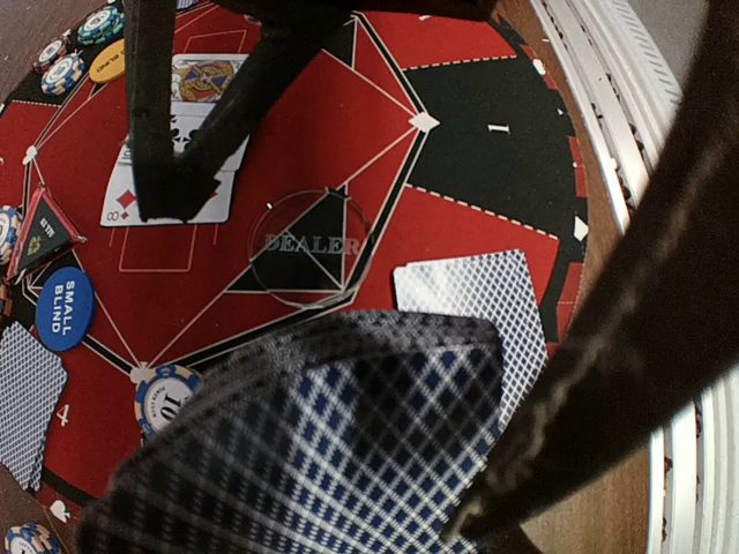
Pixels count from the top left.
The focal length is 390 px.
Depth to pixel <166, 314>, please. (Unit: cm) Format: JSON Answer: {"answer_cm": 17.5}
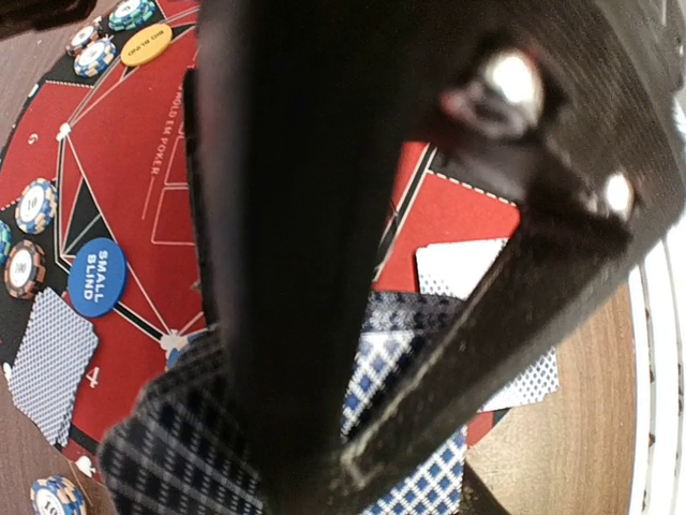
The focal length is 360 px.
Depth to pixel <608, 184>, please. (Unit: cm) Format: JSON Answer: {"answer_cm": 3.0}
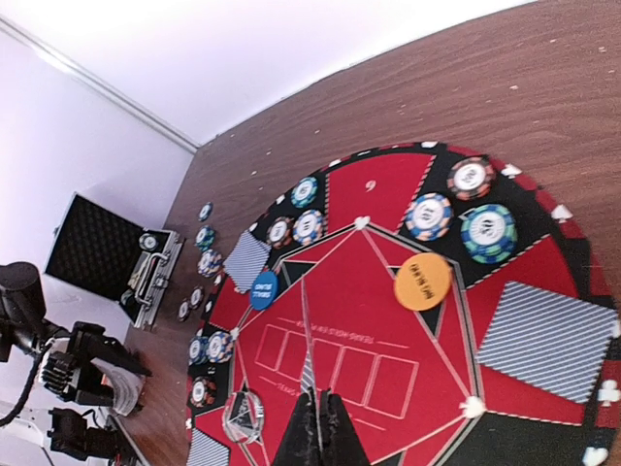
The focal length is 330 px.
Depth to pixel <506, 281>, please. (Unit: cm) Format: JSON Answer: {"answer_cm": 20.9}
